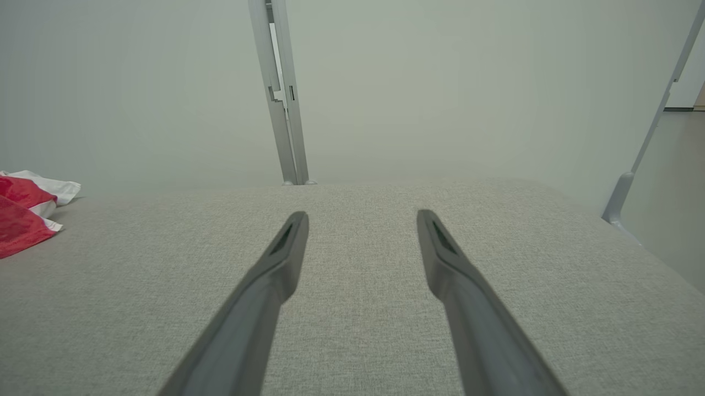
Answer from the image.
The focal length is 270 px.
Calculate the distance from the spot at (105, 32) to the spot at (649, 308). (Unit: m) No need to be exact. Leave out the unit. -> 1.07
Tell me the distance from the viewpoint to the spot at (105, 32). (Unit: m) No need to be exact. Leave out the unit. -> 0.62
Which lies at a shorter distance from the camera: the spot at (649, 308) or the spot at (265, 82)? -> spot at (649, 308)
